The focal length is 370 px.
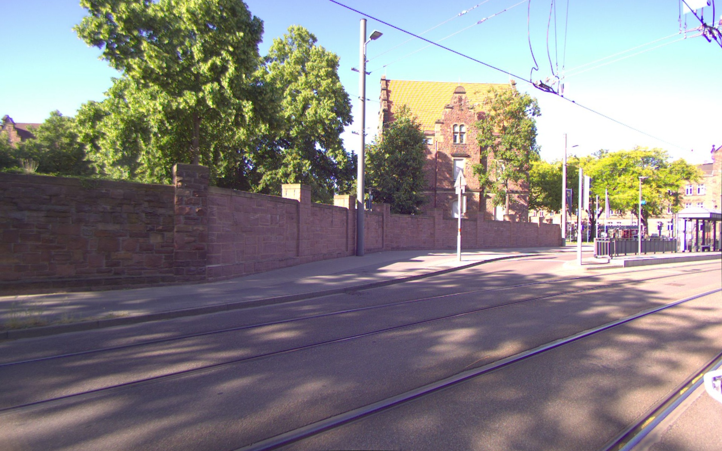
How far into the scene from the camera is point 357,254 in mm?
16600

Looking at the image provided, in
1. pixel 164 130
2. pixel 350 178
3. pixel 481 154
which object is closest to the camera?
pixel 164 130

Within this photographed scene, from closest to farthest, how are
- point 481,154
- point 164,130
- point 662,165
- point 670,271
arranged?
point 670,271 → point 164,130 → point 481,154 → point 662,165

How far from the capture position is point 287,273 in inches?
414

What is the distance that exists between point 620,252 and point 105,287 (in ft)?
74.6

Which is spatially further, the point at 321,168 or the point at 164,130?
the point at 321,168

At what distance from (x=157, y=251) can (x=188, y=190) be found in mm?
1528

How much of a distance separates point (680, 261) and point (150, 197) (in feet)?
78.0

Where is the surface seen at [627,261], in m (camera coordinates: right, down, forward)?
(12.38, 1.48, 17.39)

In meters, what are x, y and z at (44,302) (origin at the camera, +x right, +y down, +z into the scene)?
(-5.59, 1.25, 6.48)

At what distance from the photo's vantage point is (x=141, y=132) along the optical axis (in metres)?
14.8

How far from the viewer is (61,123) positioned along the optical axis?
61021mm

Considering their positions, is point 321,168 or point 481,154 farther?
point 481,154

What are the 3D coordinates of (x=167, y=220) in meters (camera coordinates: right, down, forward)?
(-4.62, -0.18, 8.72)

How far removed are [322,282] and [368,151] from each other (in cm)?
1883

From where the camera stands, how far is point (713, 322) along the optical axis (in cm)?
625

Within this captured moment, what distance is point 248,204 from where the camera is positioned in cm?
1051

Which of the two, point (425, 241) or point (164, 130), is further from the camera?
point (425, 241)

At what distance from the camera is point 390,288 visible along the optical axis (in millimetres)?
9406

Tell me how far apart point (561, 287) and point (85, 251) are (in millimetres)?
11524

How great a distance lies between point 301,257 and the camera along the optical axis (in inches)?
515

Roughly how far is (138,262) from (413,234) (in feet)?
55.3

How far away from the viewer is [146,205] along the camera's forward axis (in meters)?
8.48
